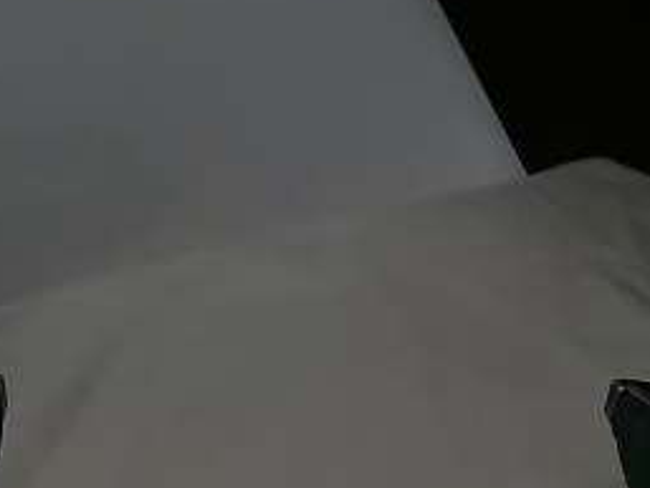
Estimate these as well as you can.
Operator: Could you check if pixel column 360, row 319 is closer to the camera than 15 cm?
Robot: No
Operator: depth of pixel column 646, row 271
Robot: 34.6 cm
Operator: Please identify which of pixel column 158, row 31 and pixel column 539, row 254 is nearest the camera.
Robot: Pixel column 539, row 254
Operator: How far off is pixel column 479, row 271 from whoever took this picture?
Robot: 35.6 cm
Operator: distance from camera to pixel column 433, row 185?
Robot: 45.4 cm
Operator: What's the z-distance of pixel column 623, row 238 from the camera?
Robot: 36.3 cm
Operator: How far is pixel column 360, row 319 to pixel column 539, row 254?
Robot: 6.6 cm
